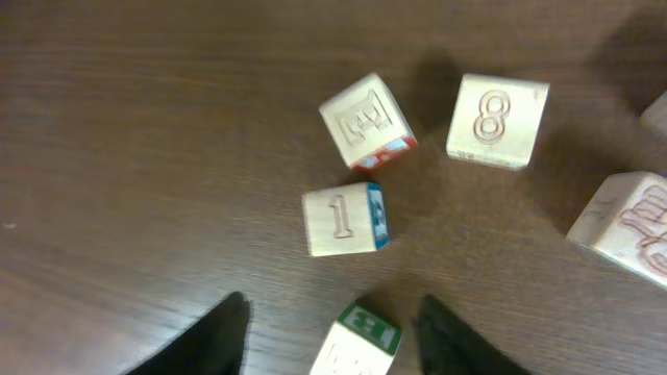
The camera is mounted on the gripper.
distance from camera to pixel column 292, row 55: 20 cm
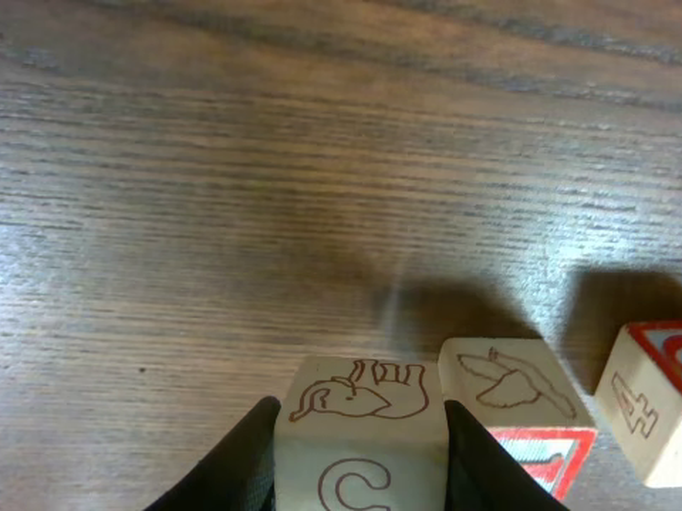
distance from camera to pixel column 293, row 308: 12 cm
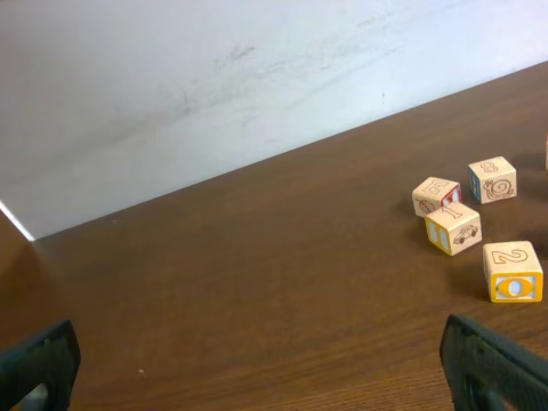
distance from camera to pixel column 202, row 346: 33 cm
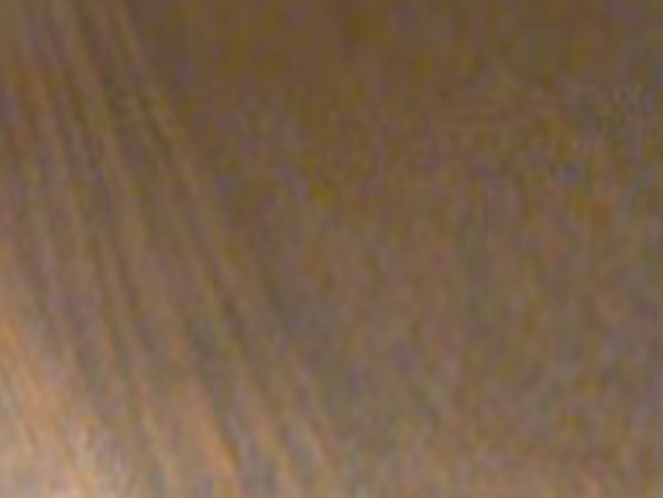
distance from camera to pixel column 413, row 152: 26 cm
